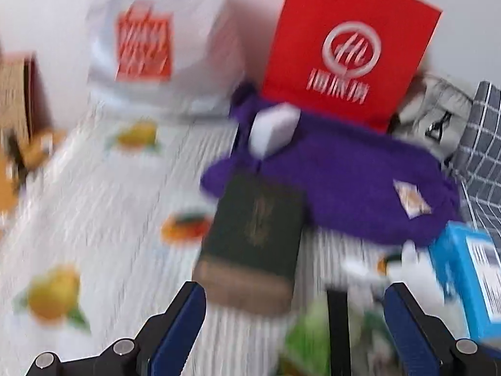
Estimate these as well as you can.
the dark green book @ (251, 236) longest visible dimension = 12.8 cm.
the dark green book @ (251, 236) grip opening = 7.6 cm.
